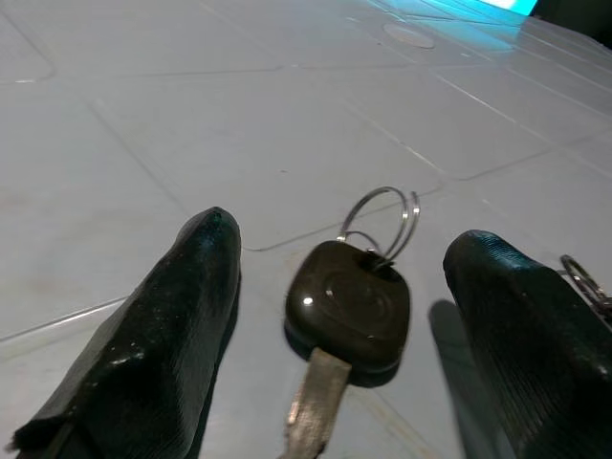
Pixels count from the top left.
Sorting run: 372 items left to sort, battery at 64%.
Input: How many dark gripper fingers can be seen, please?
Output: Two fingers.
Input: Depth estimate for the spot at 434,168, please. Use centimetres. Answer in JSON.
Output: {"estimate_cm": 21.0}
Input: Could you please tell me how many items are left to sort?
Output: There are 372 items left to sort.
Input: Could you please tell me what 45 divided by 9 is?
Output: It is 5.
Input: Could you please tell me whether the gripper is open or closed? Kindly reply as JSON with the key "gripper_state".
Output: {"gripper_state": "open"}
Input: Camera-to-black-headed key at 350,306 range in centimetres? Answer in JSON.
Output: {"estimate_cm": 10.5}
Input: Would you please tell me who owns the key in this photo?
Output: Sorry, I can't tell.
